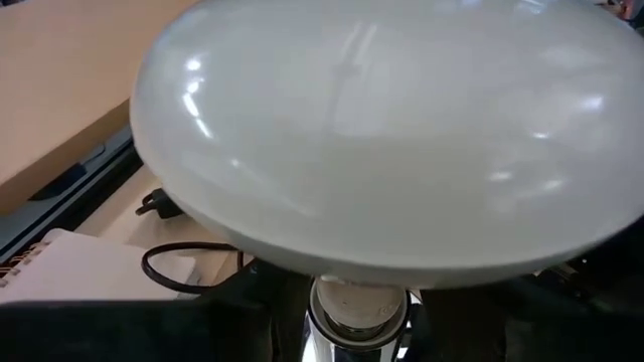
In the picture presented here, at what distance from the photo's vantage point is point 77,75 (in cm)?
41.8

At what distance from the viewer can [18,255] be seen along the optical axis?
22.3 cm

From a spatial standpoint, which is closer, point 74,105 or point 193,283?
point 193,283

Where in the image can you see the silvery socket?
[358, 324]

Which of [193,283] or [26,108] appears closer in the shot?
[193,283]

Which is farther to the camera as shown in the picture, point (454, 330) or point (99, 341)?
point (454, 330)

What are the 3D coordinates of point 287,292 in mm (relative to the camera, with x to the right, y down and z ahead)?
(-8, 22, 67)

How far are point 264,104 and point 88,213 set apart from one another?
11.01 inches

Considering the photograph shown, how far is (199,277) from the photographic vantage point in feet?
0.715

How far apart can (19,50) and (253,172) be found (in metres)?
0.656

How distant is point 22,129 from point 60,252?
19.7 centimetres

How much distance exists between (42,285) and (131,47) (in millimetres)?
400

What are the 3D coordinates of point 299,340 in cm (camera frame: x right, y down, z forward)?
(-0.6, 3.8, 8.0)

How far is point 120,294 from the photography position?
19.9 cm

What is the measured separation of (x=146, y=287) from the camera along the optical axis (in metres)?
0.202

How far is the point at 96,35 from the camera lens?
0.528 metres

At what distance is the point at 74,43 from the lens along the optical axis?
504 millimetres

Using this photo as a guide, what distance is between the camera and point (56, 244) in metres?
0.227
